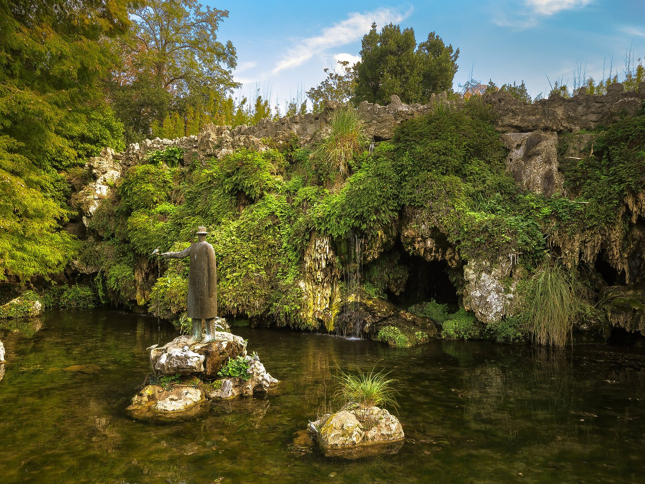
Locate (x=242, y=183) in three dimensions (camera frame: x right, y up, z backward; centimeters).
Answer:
(-240, 175, -1378)

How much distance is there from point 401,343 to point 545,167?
5548 mm

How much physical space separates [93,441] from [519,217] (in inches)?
371

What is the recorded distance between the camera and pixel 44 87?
577 inches

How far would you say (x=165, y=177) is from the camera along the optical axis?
16.2 meters

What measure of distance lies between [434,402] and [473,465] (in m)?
1.85

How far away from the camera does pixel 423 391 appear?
7017 mm

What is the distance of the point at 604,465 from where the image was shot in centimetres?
465

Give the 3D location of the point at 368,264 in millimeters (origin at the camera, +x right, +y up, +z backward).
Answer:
(1221, -604, -12146)

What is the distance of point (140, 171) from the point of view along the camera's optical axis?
16.1 meters

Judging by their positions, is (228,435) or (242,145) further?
(242,145)

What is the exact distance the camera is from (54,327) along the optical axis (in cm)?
1242

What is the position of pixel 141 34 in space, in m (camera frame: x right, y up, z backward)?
(-10.10, 11.57, -25.44)

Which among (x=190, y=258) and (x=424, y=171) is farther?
(x=424, y=171)

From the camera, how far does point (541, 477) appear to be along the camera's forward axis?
4.42 meters

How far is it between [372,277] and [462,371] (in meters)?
4.36

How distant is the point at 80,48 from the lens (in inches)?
572

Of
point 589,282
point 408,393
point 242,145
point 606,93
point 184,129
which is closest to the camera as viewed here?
point 408,393

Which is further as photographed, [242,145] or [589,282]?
[242,145]

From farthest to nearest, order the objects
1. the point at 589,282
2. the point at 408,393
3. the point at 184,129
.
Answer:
the point at 184,129 → the point at 589,282 → the point at 408,393

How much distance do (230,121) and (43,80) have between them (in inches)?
343

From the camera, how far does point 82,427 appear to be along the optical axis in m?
5.71

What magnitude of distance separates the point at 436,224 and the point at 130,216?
420 inches
